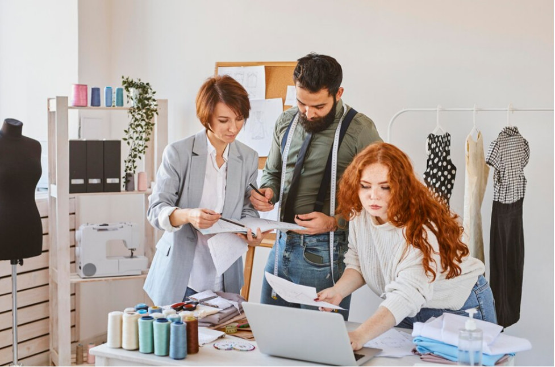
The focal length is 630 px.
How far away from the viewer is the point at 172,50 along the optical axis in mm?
4137

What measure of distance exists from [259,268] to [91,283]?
116 centimetres

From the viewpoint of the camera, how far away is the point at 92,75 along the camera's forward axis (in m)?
4.17

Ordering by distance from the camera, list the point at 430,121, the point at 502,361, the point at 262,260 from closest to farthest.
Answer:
the point at 502,361, the point at 430,121, the point at 262,260

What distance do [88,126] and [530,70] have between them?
2.73 metres

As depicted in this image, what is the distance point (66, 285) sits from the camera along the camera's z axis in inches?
143

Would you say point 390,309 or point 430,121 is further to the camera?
point 430,121

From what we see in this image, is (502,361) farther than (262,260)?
No

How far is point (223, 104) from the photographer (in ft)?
7.60

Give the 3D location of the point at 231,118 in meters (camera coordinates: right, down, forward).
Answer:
(-0.17, -0.24, 2.34)

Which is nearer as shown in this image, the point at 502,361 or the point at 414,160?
the point at 502,361

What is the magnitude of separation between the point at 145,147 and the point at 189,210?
169 centimetres

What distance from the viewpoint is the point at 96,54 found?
4.21 m

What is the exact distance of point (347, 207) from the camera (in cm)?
220

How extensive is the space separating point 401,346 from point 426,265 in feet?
0.87

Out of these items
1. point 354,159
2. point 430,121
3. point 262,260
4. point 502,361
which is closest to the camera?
point 502,361

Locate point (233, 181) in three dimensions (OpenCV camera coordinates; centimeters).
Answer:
(-17, -1, 243)

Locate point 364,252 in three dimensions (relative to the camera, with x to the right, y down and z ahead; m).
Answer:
(0.30, 0.24, 2.16)

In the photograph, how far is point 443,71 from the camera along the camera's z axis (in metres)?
3.19

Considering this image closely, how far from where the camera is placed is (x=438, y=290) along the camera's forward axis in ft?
6.85

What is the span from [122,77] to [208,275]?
176 centimetres

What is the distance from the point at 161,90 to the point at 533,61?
91.7 inches

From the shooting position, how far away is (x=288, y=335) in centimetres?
178
